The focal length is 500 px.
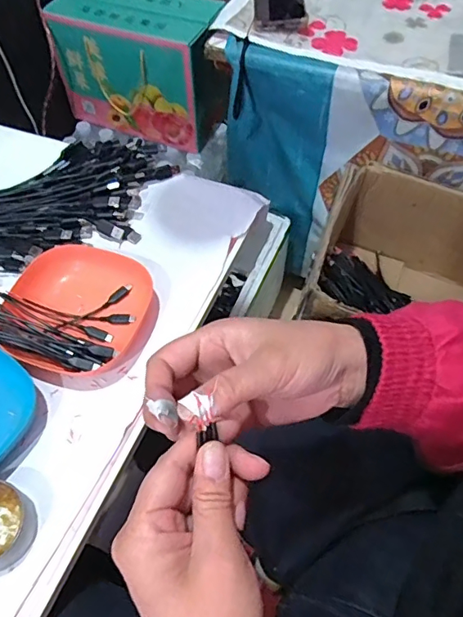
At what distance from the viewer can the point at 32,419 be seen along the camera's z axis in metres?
0.429

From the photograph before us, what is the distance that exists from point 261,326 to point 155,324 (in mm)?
214

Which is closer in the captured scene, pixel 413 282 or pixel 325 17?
pixel 325 17

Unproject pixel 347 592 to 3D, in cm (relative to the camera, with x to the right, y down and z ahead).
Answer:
(8.4, 20.8, 36.2)

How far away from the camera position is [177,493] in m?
0.249

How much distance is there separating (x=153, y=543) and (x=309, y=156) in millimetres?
738

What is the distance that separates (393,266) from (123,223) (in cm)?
53.1

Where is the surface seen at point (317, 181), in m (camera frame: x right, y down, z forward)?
(0.150, -0.223, 0.882)

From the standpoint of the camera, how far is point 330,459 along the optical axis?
459mm

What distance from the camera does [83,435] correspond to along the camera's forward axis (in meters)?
0.430

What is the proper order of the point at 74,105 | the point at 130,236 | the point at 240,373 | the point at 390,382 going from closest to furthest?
the point at 240,373 → the point at 390,382 → the point at 130,236 → the point at 74,105

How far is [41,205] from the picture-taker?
57.1cm

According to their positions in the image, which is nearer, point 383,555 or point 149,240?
point 383,555

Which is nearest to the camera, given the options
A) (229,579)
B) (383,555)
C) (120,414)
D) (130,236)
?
(229,579)

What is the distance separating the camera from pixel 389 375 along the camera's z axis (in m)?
0.318

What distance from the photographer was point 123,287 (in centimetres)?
51.1

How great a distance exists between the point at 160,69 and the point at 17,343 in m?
0.680

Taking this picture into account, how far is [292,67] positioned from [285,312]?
20.14 inches

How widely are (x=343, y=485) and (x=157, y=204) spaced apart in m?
0.369

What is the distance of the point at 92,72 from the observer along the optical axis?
1004 mm

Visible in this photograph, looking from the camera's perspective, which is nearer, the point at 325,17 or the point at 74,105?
the point at 325,17

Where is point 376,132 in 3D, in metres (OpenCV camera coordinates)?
(0.214, -0.260, 0.751)

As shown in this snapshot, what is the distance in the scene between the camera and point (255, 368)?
10.91 inches
